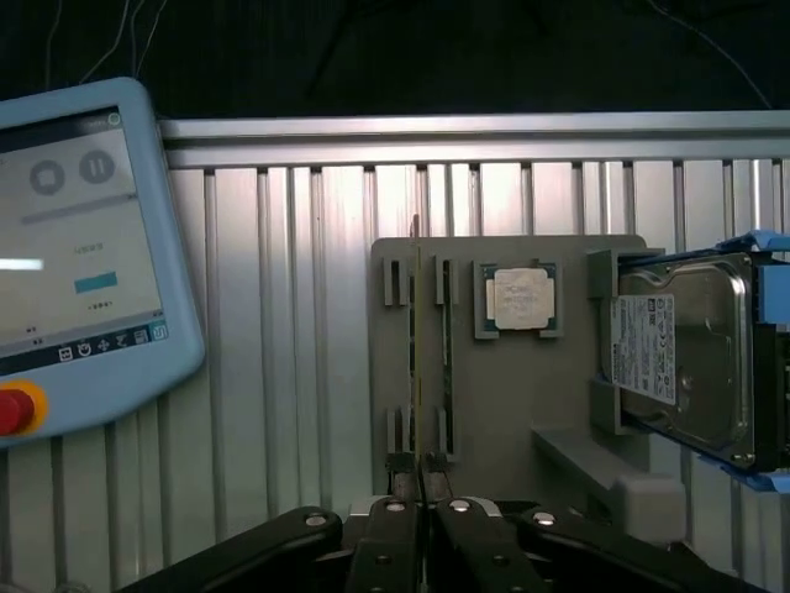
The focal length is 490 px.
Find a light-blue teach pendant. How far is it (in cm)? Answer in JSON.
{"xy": [74, 236], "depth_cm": 32.9}
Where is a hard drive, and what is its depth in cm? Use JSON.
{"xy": [685, 352], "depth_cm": 25.6}
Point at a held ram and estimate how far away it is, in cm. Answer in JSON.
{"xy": [420, 358], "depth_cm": 35.7}
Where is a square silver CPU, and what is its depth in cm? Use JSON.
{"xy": [519, 300], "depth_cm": 34.7}
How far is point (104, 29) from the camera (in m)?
1.198
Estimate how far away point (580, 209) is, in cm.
37.3
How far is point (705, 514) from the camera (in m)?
0.374
